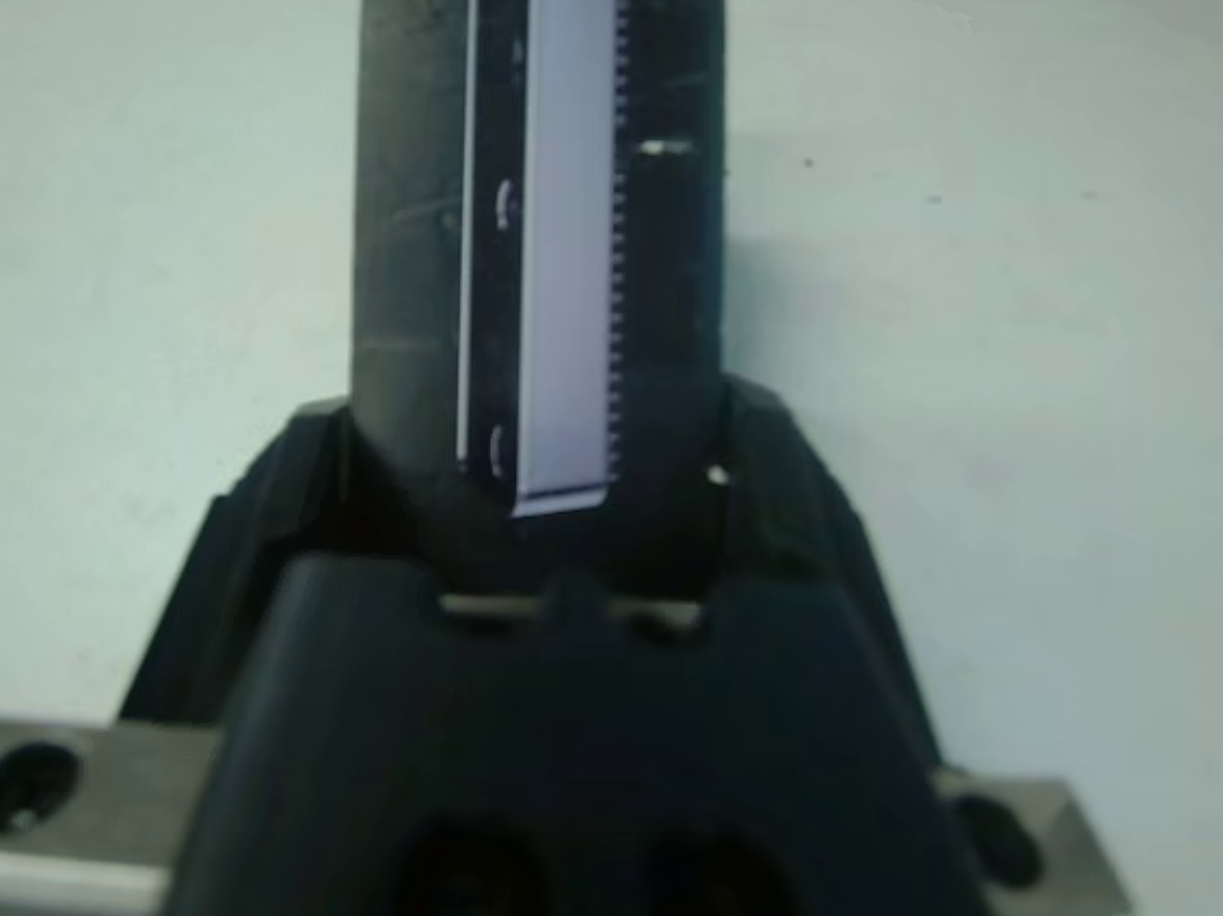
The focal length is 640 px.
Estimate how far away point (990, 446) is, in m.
0.13
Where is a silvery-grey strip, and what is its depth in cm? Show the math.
Position in the image: (575, 217)
Edges: (523, 223), (612, 225)
Size in the image = sqrt((612 - 523)^2 + (225 - 223)^2) = 89 px
True size: about 1.3 cm
Depth = focal length * true size / size in the image = 640 * 1.3 / 89 = 9.3 cm
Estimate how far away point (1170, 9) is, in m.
0.15
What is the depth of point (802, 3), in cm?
16.6
